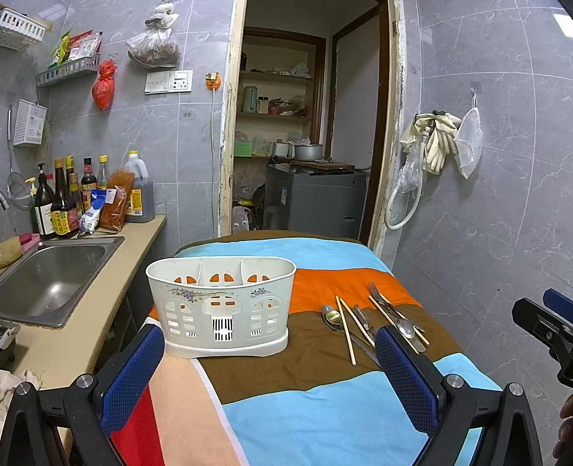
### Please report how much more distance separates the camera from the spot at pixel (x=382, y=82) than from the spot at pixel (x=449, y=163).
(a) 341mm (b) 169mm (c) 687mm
b

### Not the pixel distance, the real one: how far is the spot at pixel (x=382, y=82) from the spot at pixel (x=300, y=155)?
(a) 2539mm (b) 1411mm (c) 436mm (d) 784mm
d

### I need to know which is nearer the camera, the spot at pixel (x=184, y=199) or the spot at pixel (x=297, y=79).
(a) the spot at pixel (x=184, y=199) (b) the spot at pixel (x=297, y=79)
a

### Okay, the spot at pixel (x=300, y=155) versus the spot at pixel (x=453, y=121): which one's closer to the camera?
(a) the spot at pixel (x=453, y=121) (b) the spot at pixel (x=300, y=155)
a

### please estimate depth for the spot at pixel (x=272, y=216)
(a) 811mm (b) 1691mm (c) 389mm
b

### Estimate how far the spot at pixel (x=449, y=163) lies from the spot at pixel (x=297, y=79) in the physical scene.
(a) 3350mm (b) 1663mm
b

